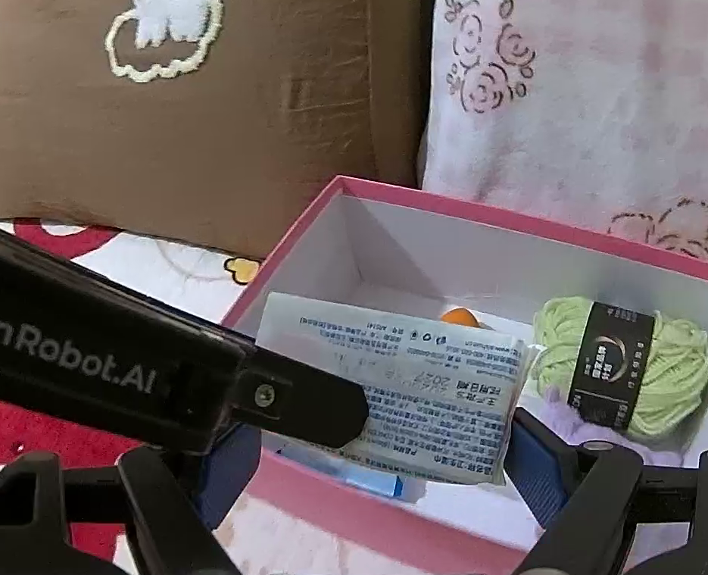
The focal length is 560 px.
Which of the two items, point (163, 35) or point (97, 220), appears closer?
point (163, 35)

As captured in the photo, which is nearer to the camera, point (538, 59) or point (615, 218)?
point (538, 59)

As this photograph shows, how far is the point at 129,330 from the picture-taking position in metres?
0.071

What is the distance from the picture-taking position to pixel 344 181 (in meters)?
0.397

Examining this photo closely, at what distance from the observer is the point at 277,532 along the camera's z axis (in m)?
0.339

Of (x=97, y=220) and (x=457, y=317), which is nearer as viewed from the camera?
(x=457, y=317)

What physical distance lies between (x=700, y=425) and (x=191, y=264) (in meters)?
0.440

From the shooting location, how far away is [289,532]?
13.31 inches

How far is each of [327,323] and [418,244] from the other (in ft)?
0.877

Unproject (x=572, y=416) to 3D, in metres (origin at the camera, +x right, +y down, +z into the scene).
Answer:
(0.127, 0.075, 0.307)

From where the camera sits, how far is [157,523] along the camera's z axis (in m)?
0.068

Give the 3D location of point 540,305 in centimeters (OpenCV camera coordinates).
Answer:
(13.4, 1.3, 39.0)

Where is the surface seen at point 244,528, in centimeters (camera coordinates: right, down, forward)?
(-7.3, 15.8, 34.3)

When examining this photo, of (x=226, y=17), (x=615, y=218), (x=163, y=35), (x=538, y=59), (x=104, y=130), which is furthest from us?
(x=104, y=130)

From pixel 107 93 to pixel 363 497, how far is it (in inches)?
16.74

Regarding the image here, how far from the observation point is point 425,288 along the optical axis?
44.0cm

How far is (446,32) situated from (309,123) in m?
0.115

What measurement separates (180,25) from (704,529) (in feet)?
1.496

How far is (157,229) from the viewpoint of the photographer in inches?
20.84

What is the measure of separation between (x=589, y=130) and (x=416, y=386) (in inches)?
9.56

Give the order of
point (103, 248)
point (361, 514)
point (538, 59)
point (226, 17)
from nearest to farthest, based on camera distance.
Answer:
point (361, 514), point (538, 59), point (226, 17), point (103, 248)

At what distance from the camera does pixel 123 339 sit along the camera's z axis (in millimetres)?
71

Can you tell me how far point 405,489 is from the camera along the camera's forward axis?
0.339 m
